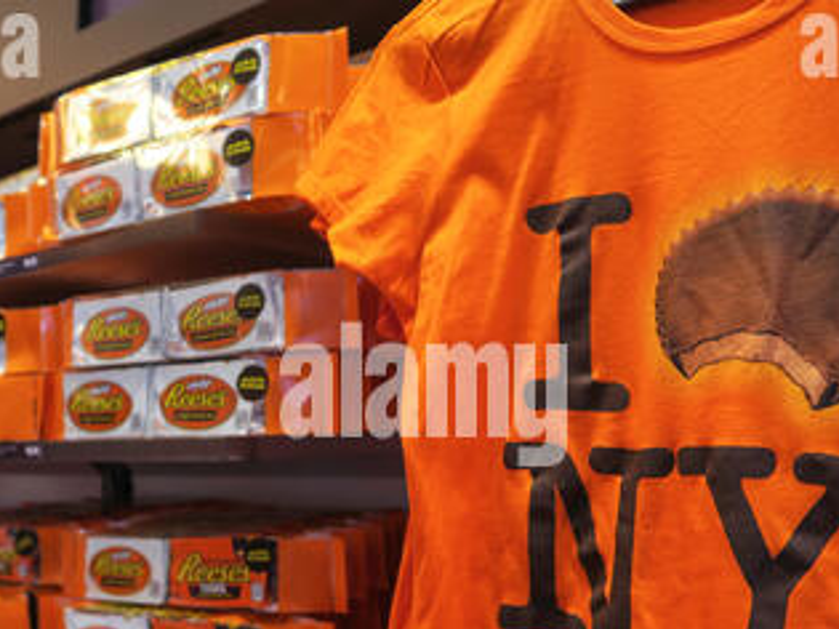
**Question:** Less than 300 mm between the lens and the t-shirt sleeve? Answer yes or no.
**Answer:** no

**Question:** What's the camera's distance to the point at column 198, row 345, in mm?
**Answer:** 670 mm

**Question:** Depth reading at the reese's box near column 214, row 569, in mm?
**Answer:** 689 mm

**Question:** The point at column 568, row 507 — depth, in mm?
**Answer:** 482 mm

